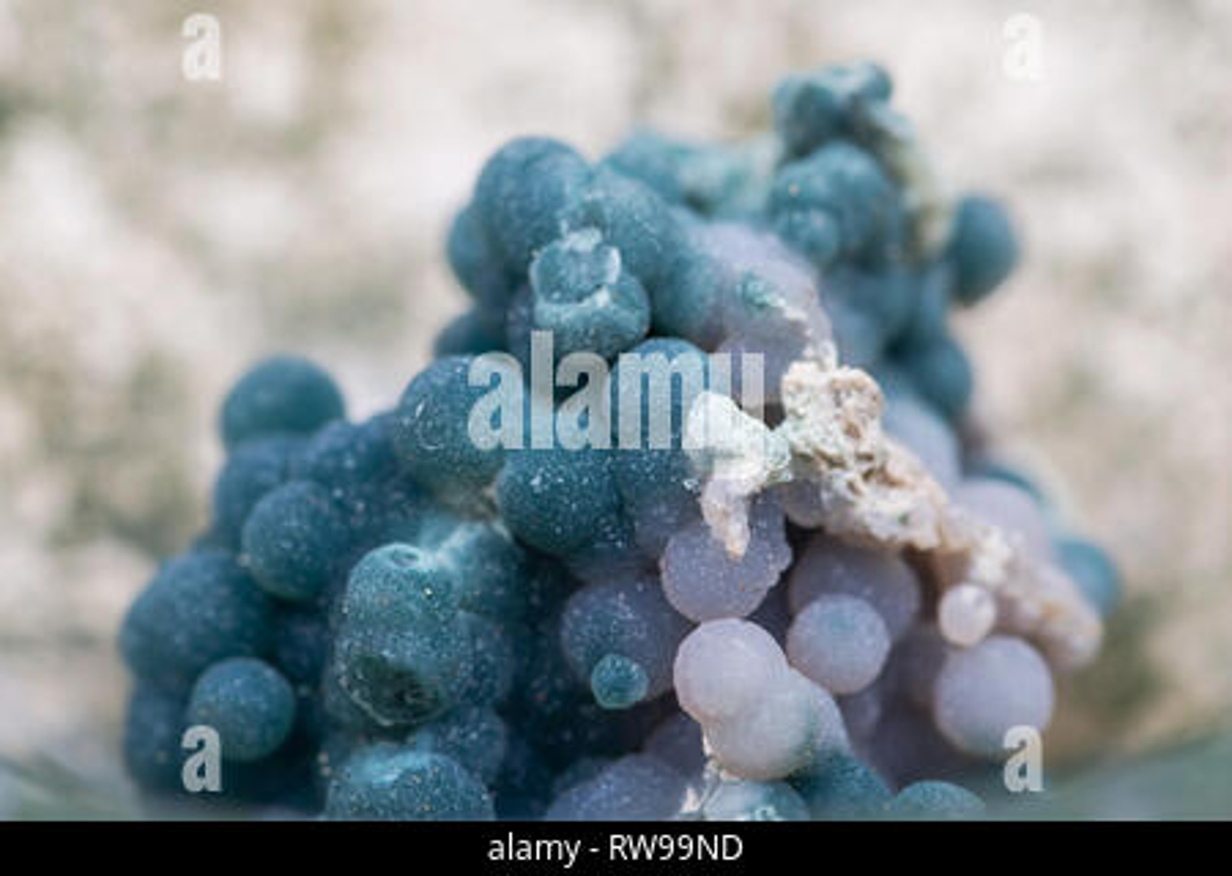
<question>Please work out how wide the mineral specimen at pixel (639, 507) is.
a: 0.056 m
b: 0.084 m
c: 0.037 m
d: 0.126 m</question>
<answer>a</answer>
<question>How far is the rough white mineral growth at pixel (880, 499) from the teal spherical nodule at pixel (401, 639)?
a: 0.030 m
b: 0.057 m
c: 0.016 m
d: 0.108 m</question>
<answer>a</answer>
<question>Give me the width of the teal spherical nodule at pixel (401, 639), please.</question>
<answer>0.008 m</answer>
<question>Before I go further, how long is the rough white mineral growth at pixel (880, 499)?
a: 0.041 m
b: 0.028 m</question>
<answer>b</answer>
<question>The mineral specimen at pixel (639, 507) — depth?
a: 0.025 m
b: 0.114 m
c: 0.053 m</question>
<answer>b</answer>
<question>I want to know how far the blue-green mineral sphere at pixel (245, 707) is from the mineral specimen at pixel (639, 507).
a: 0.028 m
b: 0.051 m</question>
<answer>a</answer>
